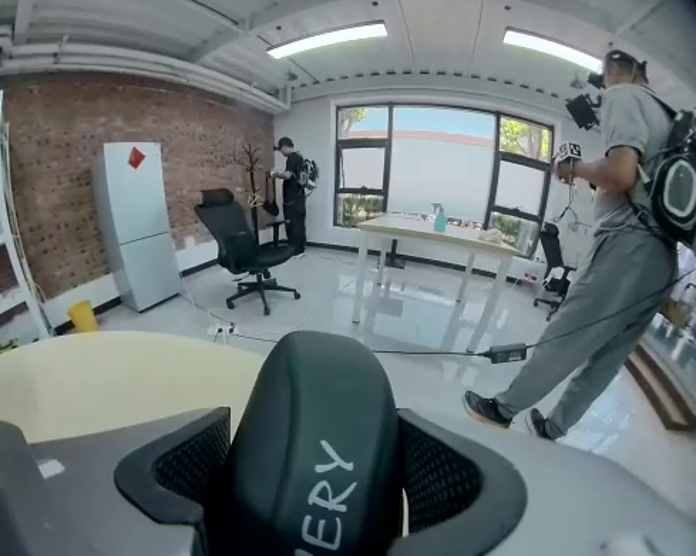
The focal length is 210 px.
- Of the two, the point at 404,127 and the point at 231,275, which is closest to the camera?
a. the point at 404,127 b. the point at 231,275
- b
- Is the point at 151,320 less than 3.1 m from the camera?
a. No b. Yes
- b
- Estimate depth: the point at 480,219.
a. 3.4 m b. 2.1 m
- a
